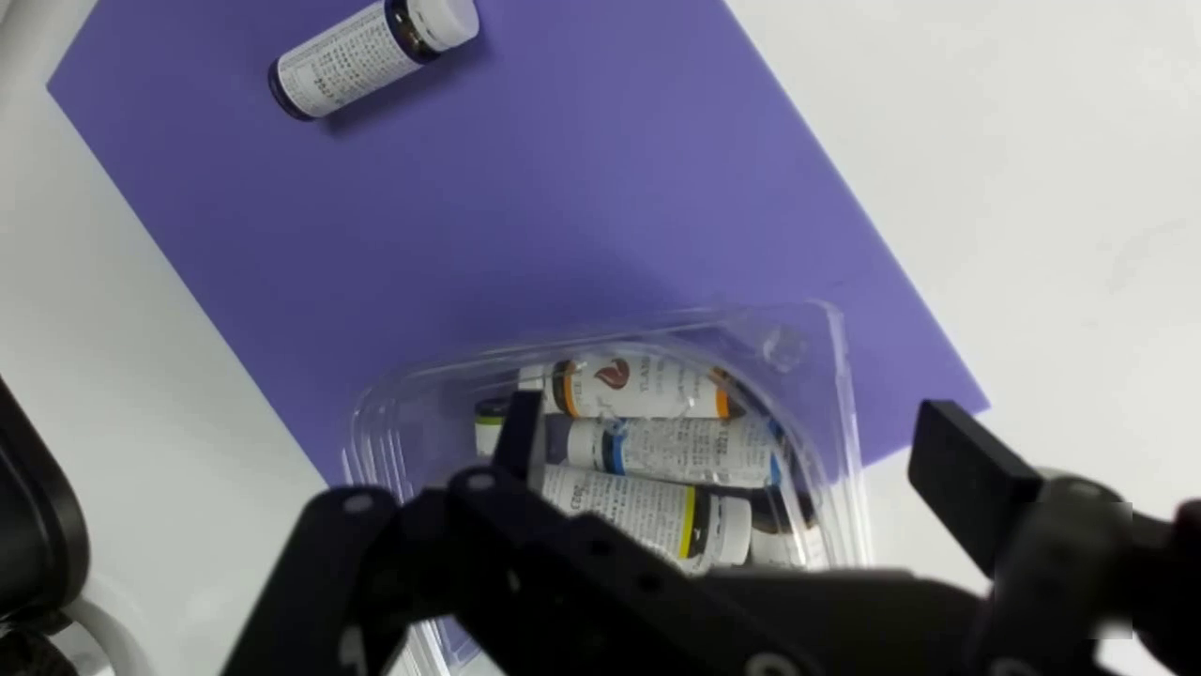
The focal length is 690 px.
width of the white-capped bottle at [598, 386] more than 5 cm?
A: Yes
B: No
B
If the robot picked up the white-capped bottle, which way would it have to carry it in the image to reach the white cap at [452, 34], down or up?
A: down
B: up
B
